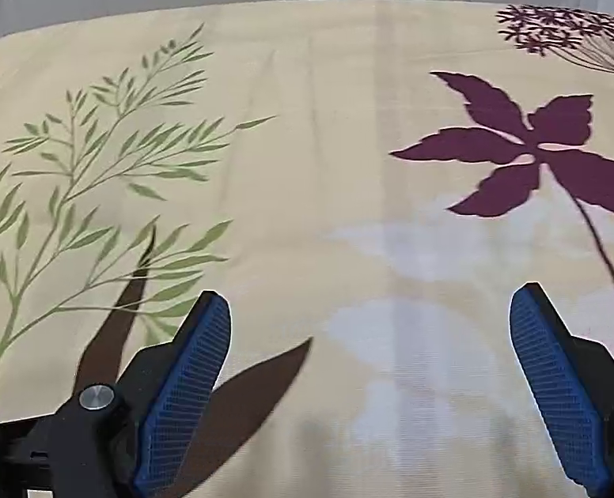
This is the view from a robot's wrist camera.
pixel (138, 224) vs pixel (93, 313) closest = pixel (93, 313)
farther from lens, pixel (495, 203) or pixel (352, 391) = pixel (495, 203)
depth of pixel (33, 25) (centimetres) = 100.1
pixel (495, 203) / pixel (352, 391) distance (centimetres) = 10.4
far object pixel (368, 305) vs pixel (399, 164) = pixel (399, 164)
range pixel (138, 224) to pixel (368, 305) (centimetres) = 11.0
